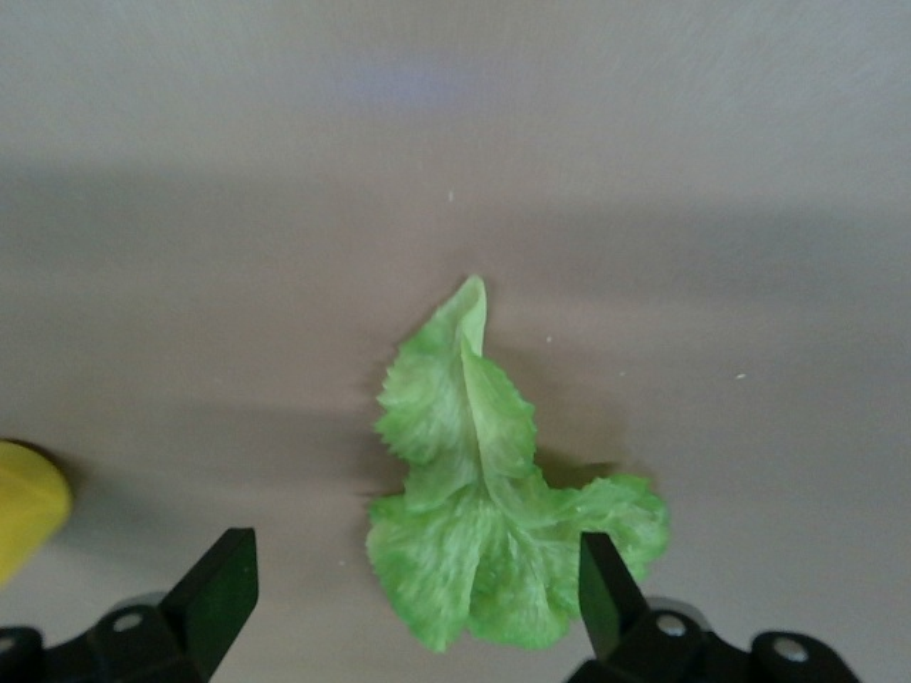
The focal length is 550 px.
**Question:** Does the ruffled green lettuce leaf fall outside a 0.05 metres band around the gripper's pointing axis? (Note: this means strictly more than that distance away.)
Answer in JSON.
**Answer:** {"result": false}

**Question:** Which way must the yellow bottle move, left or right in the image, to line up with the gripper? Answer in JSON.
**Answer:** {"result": "right"}

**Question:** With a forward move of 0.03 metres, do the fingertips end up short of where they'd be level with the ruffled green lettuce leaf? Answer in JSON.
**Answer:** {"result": true}

